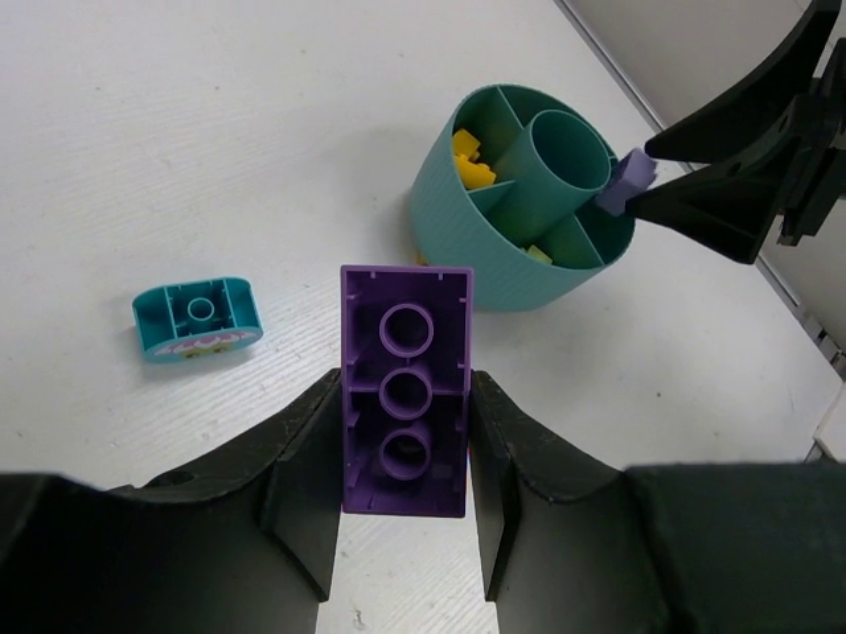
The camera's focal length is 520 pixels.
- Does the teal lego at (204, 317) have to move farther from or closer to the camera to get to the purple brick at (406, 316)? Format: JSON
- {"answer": "closer"}
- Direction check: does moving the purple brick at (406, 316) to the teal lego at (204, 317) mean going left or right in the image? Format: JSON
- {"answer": "left"}
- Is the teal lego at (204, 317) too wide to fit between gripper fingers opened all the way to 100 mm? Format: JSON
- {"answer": false}
